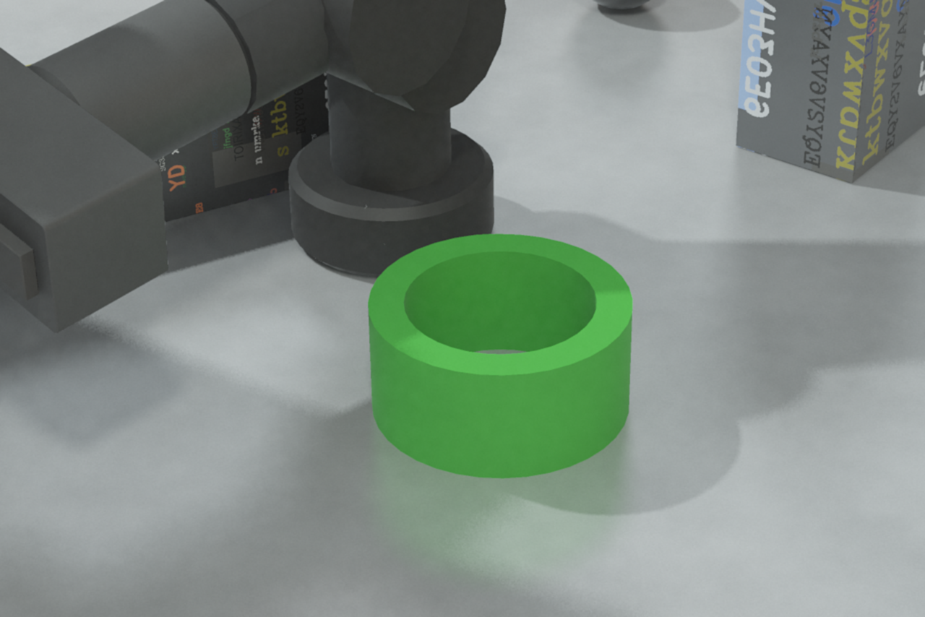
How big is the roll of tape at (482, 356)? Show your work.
Actual size ≈ 10.1 cm
Edge pixels: (370, 356), (630, 356)
Apparent size = 630 - 370 = 260 px
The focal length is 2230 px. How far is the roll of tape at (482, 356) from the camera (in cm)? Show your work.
Depth = focal length × actual size / apparent size = 2230 × 10.1 / 260 = 86.6 cm
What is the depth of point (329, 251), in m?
0.983
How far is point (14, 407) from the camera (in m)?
0.903
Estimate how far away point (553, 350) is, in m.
0.847
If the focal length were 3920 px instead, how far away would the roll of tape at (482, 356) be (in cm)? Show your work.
Depth = focal length × actual size / apparent size = 3920 × 10.1 / 260 = 152.3 cm
